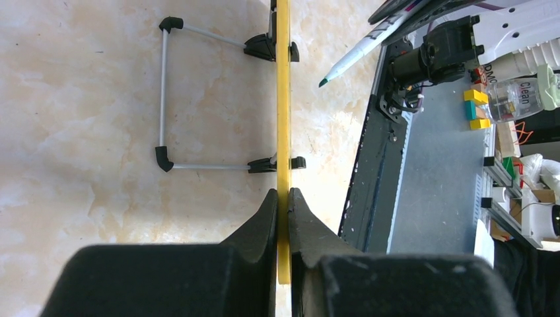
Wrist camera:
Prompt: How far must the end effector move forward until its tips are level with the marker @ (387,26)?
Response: 10.3cm.

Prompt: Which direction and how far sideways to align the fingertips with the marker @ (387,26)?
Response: Roughly 6.7cm right for the marker @ (387,26).

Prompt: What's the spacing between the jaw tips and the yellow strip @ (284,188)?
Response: Roughly 1.5cm.

